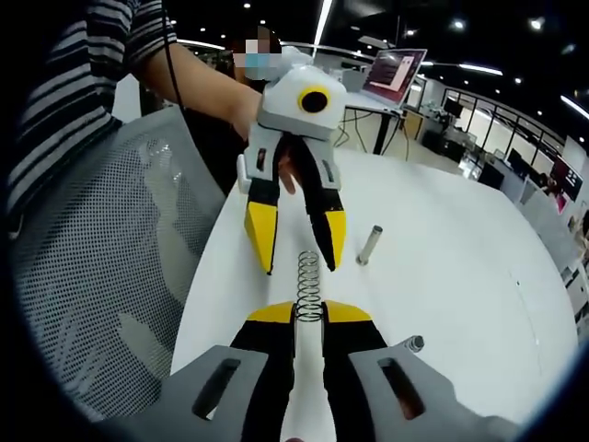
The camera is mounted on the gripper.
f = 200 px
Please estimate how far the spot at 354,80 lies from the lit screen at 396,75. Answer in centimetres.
Best guess: 518.0 cm.
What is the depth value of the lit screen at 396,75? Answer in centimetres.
Depth: 47.1 cm.
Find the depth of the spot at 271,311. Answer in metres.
0.096 m, roughly.
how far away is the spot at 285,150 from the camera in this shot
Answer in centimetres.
I'd estimate 19.4 cm.
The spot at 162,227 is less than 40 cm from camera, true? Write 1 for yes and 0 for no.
1
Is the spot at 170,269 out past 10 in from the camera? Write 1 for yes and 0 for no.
0
